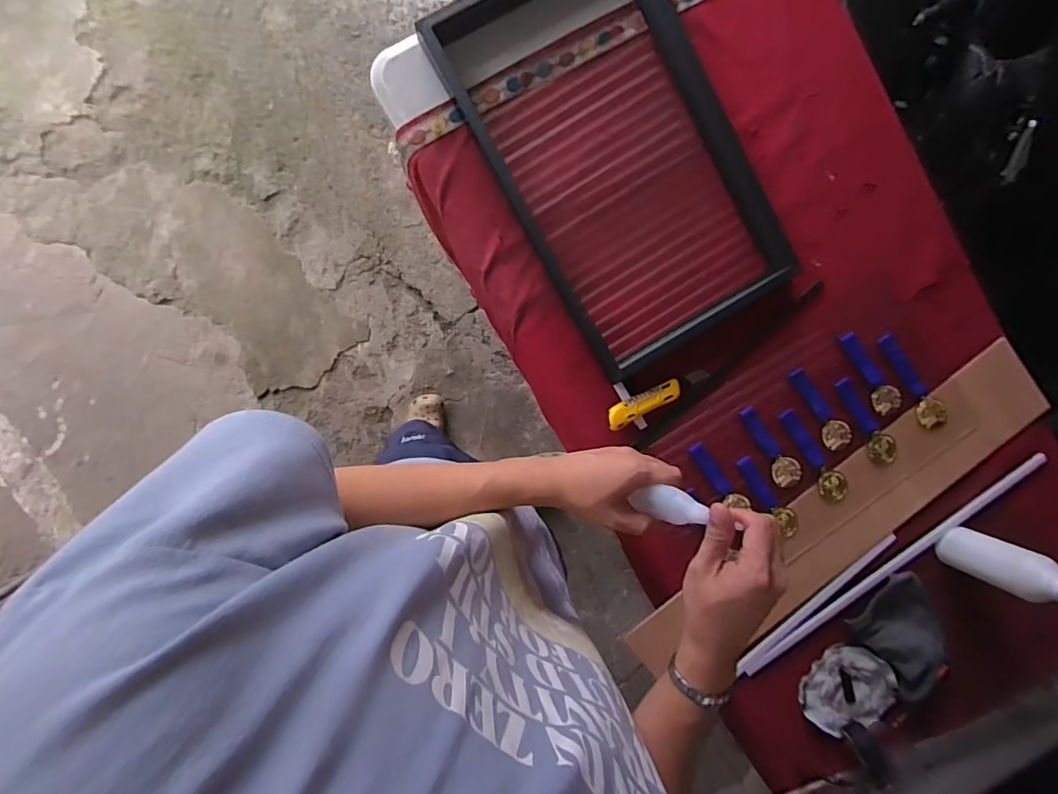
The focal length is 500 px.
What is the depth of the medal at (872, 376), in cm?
81.5
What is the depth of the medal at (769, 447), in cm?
80.8
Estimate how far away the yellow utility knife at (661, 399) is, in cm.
77.8
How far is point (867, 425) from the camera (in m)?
0.816
